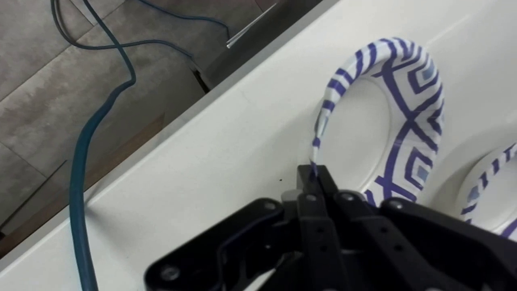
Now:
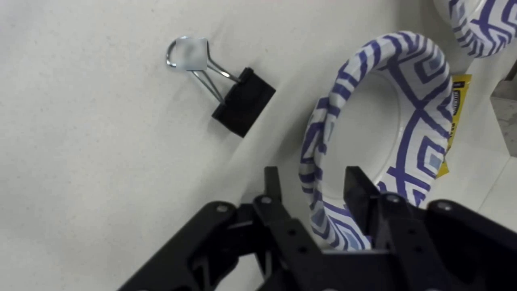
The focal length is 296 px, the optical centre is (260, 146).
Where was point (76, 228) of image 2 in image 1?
out of view
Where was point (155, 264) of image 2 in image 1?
on the gripper
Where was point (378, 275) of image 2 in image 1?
on the gripper
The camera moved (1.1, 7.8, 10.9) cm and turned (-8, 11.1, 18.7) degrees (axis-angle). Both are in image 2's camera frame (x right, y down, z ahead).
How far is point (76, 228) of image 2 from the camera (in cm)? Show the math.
In image 1: out of view, so can't triangulate
Depth by eye ~ 14.4 cm
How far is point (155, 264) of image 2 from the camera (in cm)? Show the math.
In image 1: it moves with the camera, so can't triangulate
Depth by eye ~ 8.9 cm
